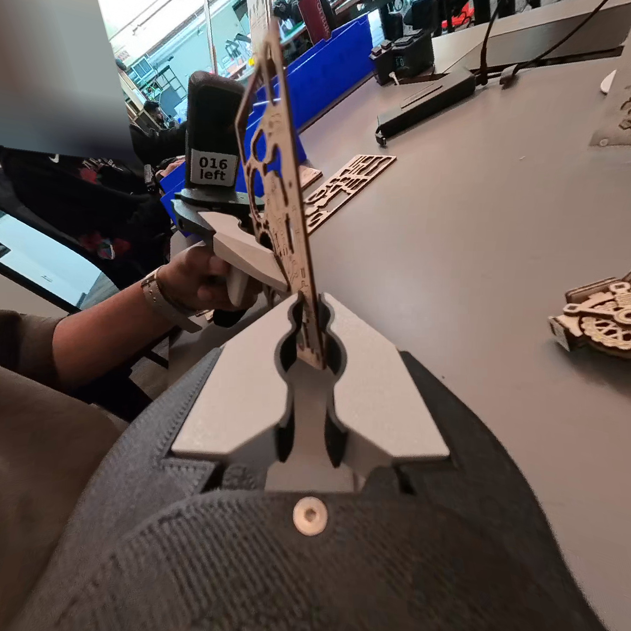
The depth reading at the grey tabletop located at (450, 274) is 226 millimeters.
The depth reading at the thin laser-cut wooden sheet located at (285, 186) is 141 millimeters.
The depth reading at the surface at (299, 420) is 209 millimeters.
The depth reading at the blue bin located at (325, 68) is 703 millimeters.
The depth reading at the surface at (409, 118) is 419 millimeters.
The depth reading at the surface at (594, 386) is 141 millimeters.
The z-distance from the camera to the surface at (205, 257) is 244 millimeters.
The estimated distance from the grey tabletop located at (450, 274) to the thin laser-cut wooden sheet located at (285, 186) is 151 millimeters.
